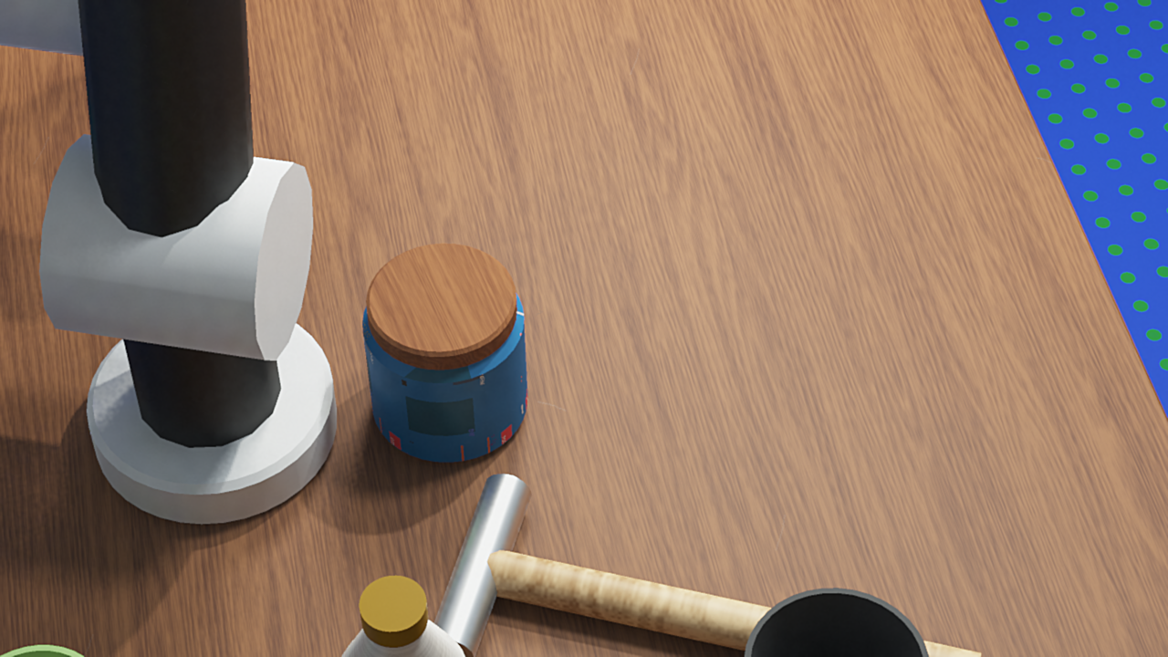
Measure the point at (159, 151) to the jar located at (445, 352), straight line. 0.20 m
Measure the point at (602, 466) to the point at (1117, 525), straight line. 0.29 m
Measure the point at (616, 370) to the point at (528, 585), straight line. 0.17 m
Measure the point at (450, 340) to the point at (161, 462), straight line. 0.17 m
